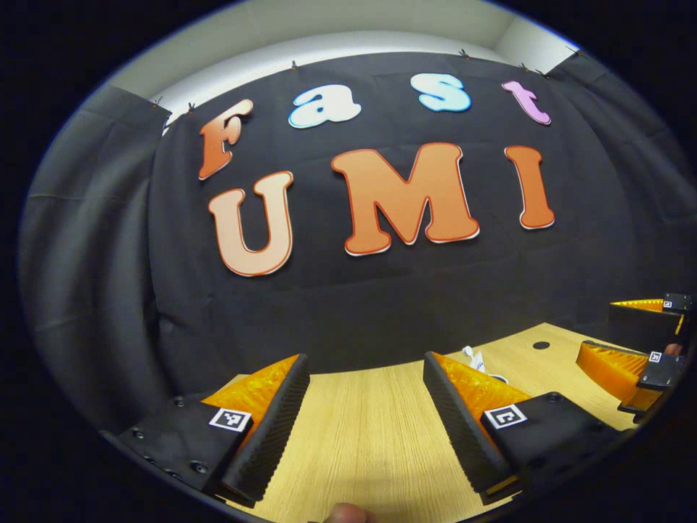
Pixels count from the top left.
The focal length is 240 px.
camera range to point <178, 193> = 67.9 cm
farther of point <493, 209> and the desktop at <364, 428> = point <493, 209>
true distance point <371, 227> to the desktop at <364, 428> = 59.0 cm
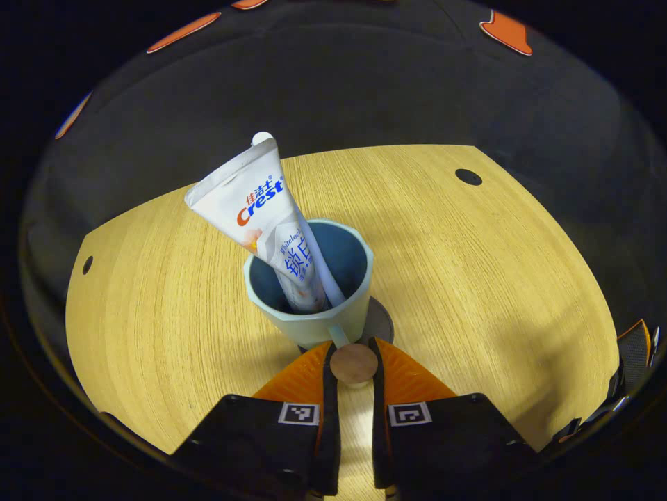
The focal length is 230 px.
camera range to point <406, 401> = 7.3 cm
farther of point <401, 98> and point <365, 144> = point <365, 144>
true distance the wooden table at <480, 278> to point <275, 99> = 49.3 cm
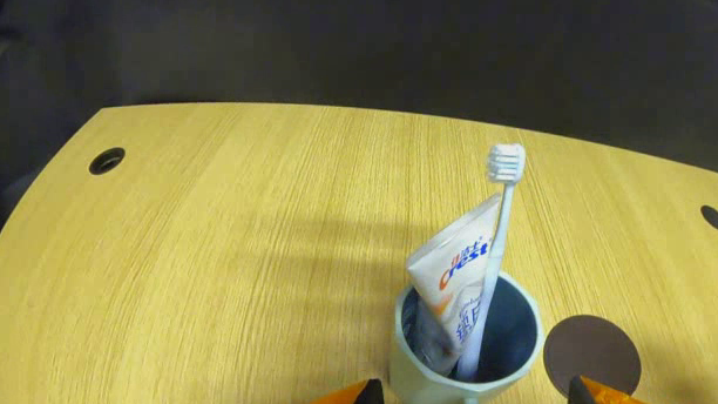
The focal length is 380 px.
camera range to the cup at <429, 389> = 16.5 cm
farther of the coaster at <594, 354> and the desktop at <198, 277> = the desktop
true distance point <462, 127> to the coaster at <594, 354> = 38.6 cm
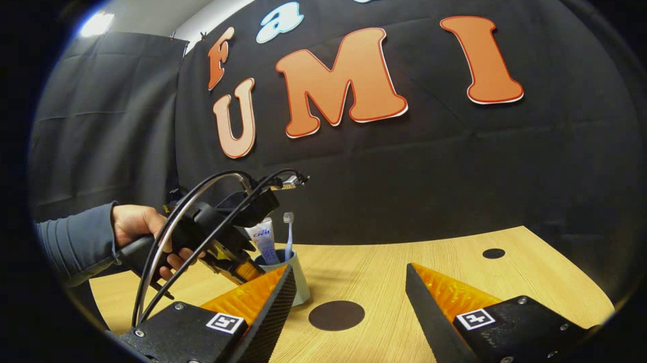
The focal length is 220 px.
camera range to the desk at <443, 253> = 40.0 cm
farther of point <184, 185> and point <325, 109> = point <184, 185>
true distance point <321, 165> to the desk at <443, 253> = 39.3 cm
